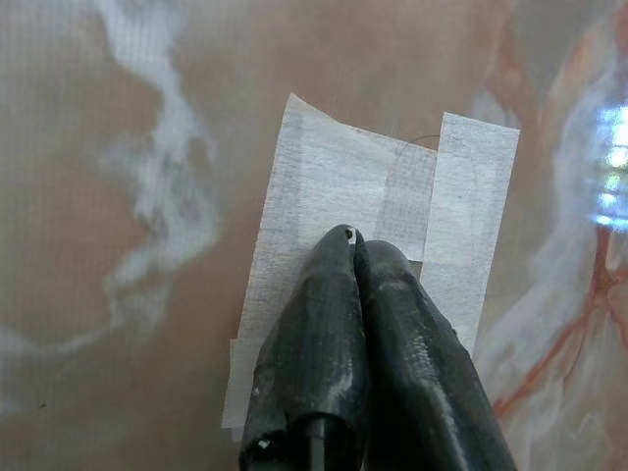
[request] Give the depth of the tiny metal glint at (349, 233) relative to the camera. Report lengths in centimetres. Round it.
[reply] 10 cm
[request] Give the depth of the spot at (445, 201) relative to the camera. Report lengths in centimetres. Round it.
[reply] 12 cm
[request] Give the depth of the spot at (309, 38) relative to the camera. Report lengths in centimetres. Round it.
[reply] 9 cm
